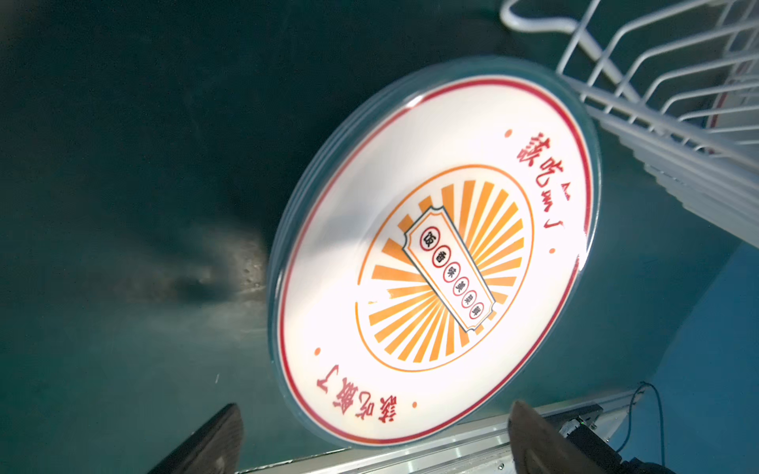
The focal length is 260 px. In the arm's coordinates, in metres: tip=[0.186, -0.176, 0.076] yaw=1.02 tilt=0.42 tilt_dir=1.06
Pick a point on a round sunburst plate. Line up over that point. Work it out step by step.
Round sunburst plate: at (431, 249)
Spot straight below the gripper: (334, 334)
Error right in the picture ≈ 0.059 m
Error up in the picture ≈ 0.029 m
Picture right, in the arm's axes = (cos(yaw), sin(yaw)) = (cos(1.02), sin(1.02)) = (0.523, 0.852)
Picture up, in the arm's axes = (-sin(yaw), cos(yaw)) = (-0.852, 0.523)
Move = error right × picture right + error up × picture up = 0.059 × (0.523, 0.852) + 0.029 × (-0.852, 0.523) = (0.006, 0.065) m
Goal = tip + move = (0.186, -0.176) + (0.006, 0.065) = (0.192, -0.111) m
Length of the move = √(0.006² + 0.065²) = 0.065 m
Lined up before moving (within 0.02 m)? 0.065 ≥ 0.02, so no
